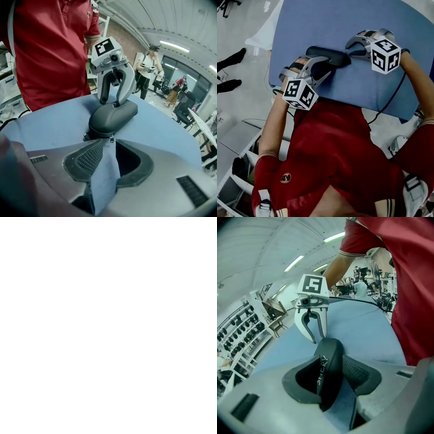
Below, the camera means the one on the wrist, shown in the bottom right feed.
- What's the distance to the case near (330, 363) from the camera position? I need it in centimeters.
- 10.1 cm
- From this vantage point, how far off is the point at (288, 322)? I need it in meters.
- 3.657 m
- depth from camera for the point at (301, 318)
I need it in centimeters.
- 17.9 cm
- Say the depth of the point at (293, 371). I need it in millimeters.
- 53 mm
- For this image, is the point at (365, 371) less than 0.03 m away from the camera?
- nope
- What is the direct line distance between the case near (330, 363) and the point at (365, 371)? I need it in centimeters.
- 6.4 cm
